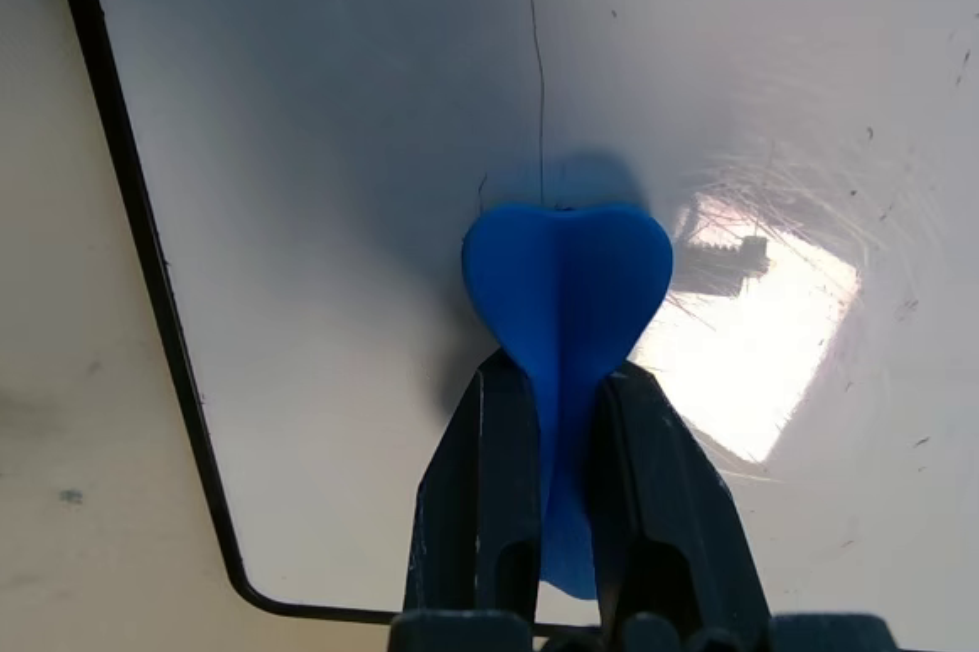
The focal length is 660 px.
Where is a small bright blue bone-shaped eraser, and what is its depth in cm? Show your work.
Pixel: (568, 283)
Edges: (567, 211), (567, 593)
Size in the image = 593 - 211 = 382 px
Physical size ~ 6.8 cm
Depth = focal length * physical size / size in the image = 660 * 6.8 / 382 = 11.7 cm
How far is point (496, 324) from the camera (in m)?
0.11
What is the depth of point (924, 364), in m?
0.14
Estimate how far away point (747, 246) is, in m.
0.12
